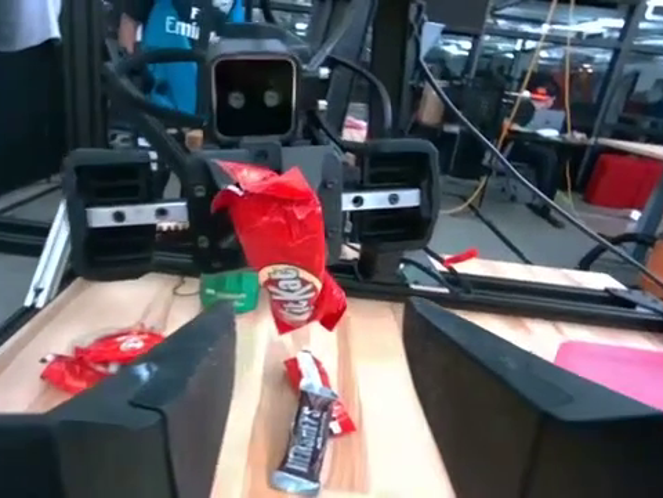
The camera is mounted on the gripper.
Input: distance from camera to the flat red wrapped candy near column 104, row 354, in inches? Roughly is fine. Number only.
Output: 14
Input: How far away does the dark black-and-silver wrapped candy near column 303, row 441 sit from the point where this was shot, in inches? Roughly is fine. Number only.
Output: 13
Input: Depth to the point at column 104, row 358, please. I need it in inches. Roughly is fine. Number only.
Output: 14
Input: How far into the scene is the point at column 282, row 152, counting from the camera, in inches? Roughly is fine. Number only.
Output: 8
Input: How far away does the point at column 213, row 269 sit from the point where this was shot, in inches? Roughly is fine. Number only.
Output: 8
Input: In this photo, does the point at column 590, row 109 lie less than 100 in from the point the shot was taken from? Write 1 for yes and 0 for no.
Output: 0
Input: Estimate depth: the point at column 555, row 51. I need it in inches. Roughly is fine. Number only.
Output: 173
